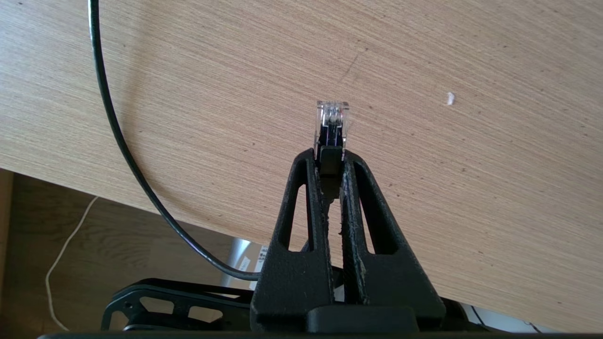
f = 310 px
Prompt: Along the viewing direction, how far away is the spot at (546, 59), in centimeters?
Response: approx. 26.2 cm

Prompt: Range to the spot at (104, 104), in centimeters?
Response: approx. 22.8 cm

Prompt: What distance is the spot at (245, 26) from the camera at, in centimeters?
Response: approx. 22.9 cm

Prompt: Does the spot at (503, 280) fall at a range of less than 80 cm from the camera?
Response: yes

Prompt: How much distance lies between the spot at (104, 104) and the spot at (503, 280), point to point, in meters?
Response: approx. 0.416 m

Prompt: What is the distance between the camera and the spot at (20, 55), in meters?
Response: approx. 0.219 m

